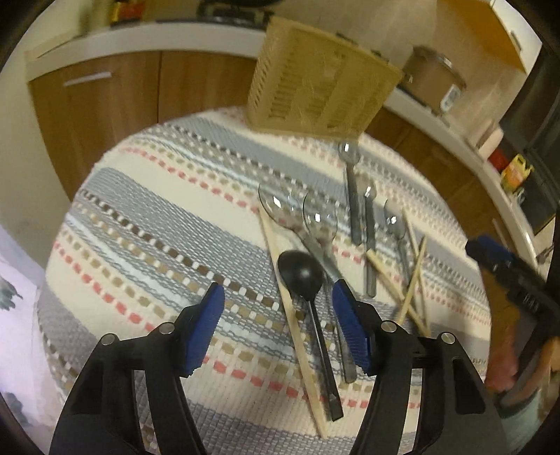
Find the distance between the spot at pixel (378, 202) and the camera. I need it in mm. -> 261 millimeters.
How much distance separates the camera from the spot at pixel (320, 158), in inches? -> 10.6 inches.
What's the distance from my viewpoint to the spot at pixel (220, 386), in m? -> 0.112 meters.
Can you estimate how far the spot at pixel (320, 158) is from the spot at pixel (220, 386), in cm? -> 27.1 centimeters.
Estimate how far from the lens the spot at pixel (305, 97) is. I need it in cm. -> 23.4 centimeters.
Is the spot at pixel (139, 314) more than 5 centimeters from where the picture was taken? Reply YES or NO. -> YES.
